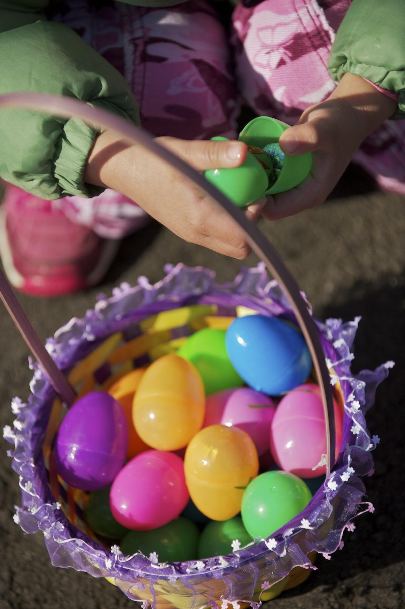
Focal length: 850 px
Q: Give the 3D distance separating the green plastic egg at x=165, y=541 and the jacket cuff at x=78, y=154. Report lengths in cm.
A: 22.8
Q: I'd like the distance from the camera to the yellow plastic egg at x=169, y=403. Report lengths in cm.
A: 51.0
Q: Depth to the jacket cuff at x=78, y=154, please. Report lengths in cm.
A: 47.9
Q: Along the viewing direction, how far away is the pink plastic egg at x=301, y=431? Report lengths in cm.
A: 50.4
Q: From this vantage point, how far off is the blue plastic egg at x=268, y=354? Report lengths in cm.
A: 52.9
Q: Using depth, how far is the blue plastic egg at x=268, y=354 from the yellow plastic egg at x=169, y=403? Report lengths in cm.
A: 7.0
